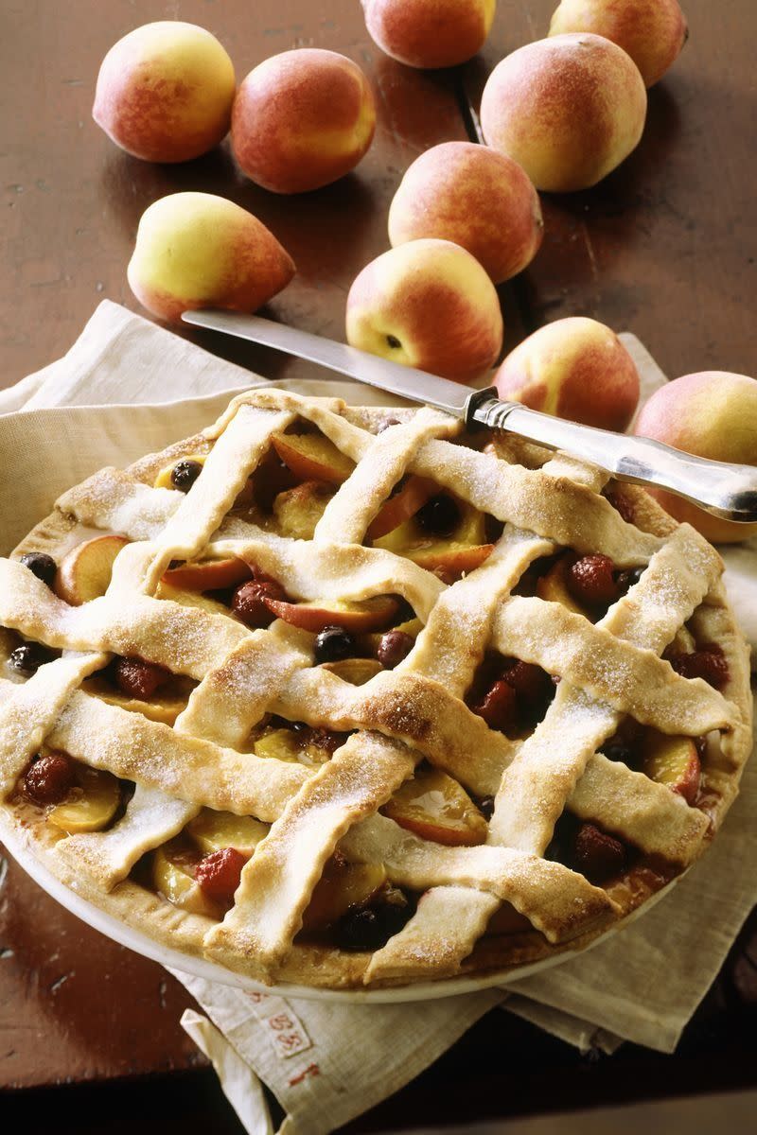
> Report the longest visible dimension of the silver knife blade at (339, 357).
around 121 millimeters
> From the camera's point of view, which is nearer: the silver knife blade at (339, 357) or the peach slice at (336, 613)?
the peach slice
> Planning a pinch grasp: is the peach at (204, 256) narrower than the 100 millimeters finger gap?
yes
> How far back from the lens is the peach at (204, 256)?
around 784 millimeters
